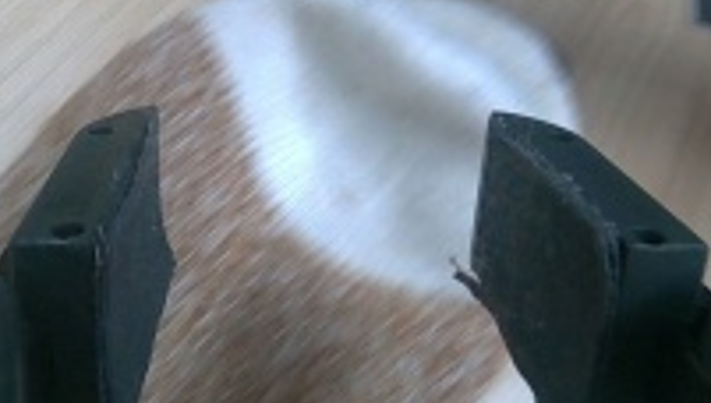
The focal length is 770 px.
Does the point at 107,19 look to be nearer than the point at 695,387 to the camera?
No

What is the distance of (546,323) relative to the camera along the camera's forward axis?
0.293 feet

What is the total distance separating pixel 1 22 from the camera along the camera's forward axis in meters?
0.22

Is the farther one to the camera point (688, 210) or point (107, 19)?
point (688, 210)

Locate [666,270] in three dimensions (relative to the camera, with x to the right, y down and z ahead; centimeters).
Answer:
(2.8, 0.6, 7.6)

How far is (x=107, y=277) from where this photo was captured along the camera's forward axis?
0.07m

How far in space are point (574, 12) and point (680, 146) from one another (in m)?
0.06

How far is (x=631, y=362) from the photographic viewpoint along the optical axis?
0.08 metres

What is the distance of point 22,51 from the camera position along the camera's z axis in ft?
0.70

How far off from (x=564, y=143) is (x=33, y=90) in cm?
16.5

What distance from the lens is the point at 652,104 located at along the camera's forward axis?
277mm

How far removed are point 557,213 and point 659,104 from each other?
211mm

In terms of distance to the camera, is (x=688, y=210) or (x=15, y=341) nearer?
(x=15, y=341)

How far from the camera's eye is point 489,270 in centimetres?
10.5

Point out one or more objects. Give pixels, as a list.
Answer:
- sock (334, 238)

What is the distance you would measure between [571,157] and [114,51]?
0.550 ft

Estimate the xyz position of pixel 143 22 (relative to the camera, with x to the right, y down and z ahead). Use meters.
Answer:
(-0.066, -0.056, 0.231)

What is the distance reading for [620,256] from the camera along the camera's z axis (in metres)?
0.08
